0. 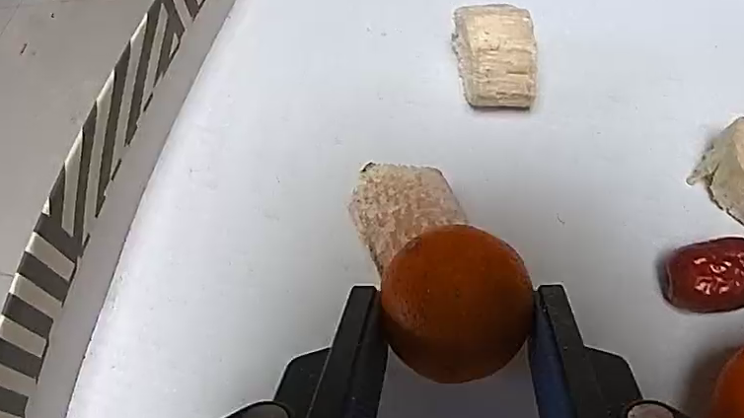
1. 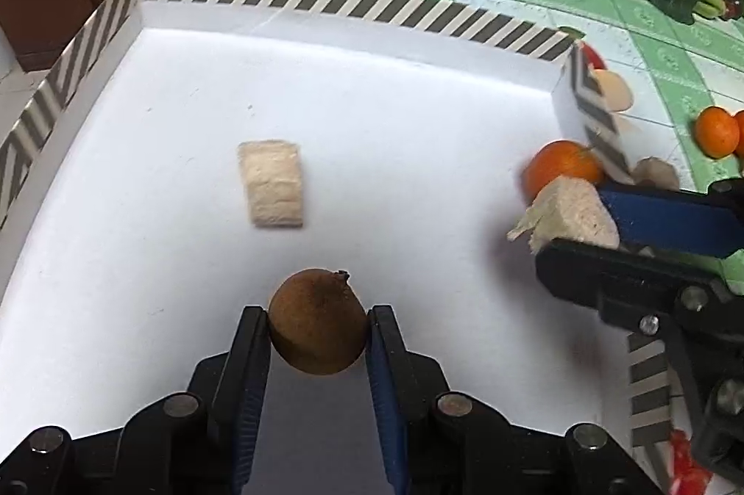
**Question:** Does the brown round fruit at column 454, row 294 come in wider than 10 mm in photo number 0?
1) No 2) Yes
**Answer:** 2) Yes

